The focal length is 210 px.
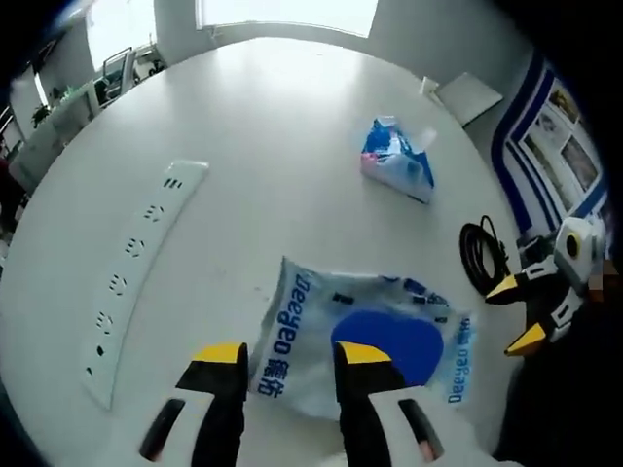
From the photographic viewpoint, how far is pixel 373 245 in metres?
0.200

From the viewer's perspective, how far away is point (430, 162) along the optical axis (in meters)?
0.270

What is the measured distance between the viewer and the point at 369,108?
0.323m

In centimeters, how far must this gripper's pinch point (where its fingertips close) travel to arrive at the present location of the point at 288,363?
3.5

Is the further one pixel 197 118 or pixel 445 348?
pixel 197 118

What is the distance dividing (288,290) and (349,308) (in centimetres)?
5.3

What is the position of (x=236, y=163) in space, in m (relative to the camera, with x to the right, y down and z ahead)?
(-0.082, -0.103, 0.234)

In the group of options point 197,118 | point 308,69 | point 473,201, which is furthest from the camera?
point 308,69

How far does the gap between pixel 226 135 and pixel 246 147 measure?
0.162ft

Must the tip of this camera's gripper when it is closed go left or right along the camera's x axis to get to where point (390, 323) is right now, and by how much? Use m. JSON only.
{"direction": "right", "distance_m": 0.078}

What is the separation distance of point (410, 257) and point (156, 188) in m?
0.320

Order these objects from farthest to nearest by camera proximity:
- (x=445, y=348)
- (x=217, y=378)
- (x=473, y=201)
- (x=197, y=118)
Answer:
(x=197, y=118)
(x=473, y=201)
(x=445, y=348)
(x=217, y=378)

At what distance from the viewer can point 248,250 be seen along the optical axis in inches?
7.46

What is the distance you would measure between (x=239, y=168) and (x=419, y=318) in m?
0.253

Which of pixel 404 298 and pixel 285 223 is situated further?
pixel 285 223

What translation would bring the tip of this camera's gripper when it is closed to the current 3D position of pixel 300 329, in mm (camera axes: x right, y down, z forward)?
(2, 9, 17)

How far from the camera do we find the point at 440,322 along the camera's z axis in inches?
6.22

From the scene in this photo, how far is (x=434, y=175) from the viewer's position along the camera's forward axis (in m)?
0.257

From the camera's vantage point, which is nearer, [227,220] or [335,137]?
[227,220]

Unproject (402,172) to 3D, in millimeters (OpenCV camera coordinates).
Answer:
(122, -90, 217)

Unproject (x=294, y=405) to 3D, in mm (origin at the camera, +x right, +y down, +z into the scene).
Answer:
(-6, 123, 126)

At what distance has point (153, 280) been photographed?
0.556 feet

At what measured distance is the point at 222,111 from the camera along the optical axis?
0.956 ft

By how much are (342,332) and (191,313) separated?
132mm

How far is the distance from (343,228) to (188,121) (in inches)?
13.04

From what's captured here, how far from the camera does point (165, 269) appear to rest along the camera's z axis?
176 millimetres

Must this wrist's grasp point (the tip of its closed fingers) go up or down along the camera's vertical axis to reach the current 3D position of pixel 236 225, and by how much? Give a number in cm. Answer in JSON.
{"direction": "up", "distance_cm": 7.2}
